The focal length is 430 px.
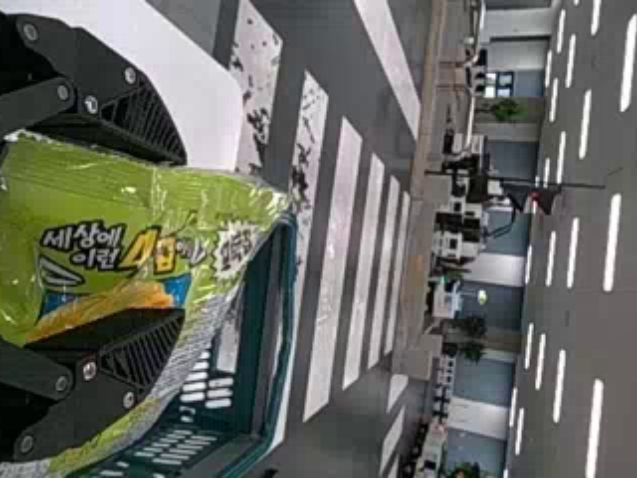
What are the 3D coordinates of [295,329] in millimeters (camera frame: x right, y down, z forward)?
(-145, 582, 2777)

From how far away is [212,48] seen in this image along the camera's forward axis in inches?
66.02

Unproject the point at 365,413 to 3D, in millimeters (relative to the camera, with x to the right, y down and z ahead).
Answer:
(549, 2040, 5030)

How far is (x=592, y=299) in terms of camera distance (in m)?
6.109

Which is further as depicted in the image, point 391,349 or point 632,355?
point 391,349

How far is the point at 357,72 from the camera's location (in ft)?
11.089

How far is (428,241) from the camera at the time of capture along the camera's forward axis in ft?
24.495

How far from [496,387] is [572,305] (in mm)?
6544

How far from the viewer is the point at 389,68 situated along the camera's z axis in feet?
14.070

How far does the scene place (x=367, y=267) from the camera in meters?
4.361

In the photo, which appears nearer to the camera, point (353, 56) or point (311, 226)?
point (311, 226)

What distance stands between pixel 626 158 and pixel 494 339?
885.7 cm

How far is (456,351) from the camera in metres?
13.343

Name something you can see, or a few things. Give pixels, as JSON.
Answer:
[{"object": "green snack bag", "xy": [104, 208]}]

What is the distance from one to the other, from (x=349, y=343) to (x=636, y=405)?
2.962 meters

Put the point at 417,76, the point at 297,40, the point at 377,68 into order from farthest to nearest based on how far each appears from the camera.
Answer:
the point at 417,76 → the point at 377,68 → the point at 297,40

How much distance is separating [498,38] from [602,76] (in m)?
7.083

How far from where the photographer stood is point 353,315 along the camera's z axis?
13.327 ft
